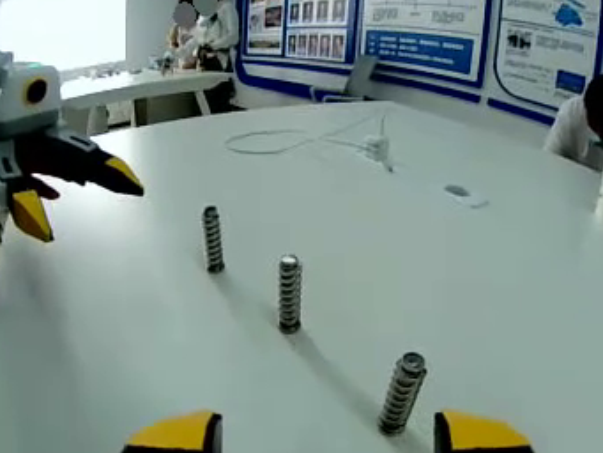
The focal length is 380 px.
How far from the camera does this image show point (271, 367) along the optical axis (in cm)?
22.9

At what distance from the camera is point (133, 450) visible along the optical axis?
78 mm

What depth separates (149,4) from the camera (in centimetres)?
384.3

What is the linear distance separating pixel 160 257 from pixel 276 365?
0.570 feet

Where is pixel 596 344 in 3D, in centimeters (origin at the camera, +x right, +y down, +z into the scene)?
(24.7, 9.8, 22.9)

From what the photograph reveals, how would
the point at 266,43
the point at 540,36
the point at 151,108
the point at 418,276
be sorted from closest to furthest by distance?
the point at 418,276 → the point at 540,36 → the point at 151,108 → the point at 266,43

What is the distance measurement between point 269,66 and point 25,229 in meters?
4.35

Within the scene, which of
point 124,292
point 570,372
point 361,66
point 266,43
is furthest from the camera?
point 266,43

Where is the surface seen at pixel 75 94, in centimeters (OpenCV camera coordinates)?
(-144.1, -83.6, 193.4)

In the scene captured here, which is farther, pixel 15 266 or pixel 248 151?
pixel 248 151

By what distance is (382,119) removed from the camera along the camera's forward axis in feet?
3.16

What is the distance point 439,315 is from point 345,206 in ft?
0.69

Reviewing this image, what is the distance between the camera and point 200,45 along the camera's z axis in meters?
2.56

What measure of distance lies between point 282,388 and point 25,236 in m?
0.37

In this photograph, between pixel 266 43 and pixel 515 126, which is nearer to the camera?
pixel 515 126

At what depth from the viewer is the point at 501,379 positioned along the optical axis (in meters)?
0.21

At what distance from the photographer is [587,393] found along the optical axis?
0.19 m

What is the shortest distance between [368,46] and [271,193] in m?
2.81

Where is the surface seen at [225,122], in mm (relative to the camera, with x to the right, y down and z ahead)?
(-187, -252, 871)

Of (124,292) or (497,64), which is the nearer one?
(124,292)

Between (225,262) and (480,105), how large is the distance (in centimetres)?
233.3

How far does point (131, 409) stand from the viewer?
0.620ft

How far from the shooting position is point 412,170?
0.59m
